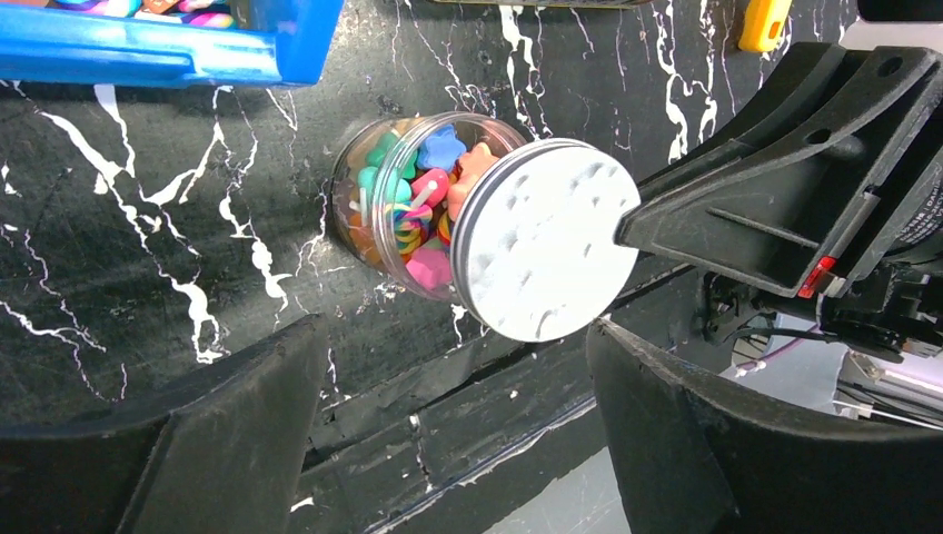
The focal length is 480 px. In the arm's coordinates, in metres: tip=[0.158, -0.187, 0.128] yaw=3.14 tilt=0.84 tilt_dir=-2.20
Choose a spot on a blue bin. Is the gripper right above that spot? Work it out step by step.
Blue bin: pixel (67, 47)
Where the gripper would land: (333, 262)
Gap right in the picture ≈ -0.089 m
Gap up in the picture ≈ 0.081 m
Picture right, in the arm's axes = (cos(yaw), sin(yaw)) = (cos(3.14), sin(3.14)) = (-1.000, 0.002)
Picture up, in the arm's axes = (-sin(yaw), cos(yaw)) = (-0.002, -1.000)
Move = gap right · picture right + gap up · picture up = -0.089 · (-1.000, 0.002) + 0.081 · (-0.002, -1.000) = (0.089, -0.081) m
Goal = tip + move = (0.158, -0.187) + (0.089, -0.081) = (0.247, -0.268) m
Length of the move = √(0.089² + (-0.081)²) = 0.120 m
Lined up (within 0.02 m)? 0.120 ≥ 0.02, so no
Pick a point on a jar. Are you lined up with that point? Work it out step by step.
Jar: pixel (489, 217)
Where the gripper would land: (333, 262)
Gap right in the picture ≈ 0.026 m
Gap up in the picture ≈ 0.031 m
Picture right, in the arm's axes = (cos(yaw), sin(yaw)) = (cos(3.14), sin(3.14)) = (-1.000, 0.002)
Picture up, in the arm's axes = (-sin(yaw), cos(yaw)) = (-0.002, -1.000)
Move = gap right · picture right + gap up · picture up = 0.026 · (-1.000, 0.002) + 0.031 · (-0.002, -1.000) = (-0.026, -0.031) m
Goal = tip + move = (0.158, -0.187) + (-0.026, -0.031) = (0.132, -0.218) m
Length of the move = √((-0.026)² + (-0.031)²) = 0.040 m
Lined up (within 0.02 m)? 0.040 ≥ 0.02, so no
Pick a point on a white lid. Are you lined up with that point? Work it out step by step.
White lid: pixel (542, 266)
Where the gripper would land: (333, 262)
Gap right in the picture ≈ 0.051 m
Gap up in the picture ≈ 0.010 m
Picture right, in the arm's axes = (cos(yaw), sin(yaw)) = (cos(3.14), sin(3.14)) = (-1.000, 0.002)
Picture up, in the arm's axes = (-sin(yaw), cos(yaw)) = (-0.002, -1.000)
Move = gap right · picture right + gap up · picture up = 0.051 · (-1.000, 0.002) + 0.010 · (-0.002, -1.000) = (-0.051, -0.010) m
Goal = tip + move = (0.158, -0.187) + (-0.051, -0.010) = (0.107, -0.197) m
Length of the move = √((-0.051)² + (-0.010)²) = 0.052 m
Lined up (within 0.02 m)? 0.052 ≥ 0.02, so no
